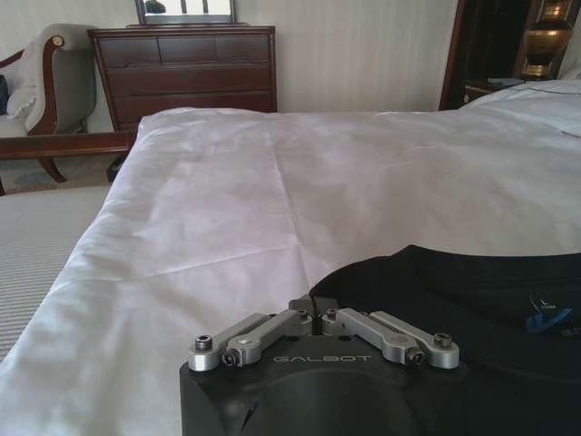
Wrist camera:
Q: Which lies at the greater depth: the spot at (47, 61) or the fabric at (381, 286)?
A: The spot at (47, 61)
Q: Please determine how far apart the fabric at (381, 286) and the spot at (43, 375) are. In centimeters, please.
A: 29.6 centimetres
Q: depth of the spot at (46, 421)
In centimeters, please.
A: 25.2 centimetres
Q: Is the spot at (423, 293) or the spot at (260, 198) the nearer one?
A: The spot at (423, 293)
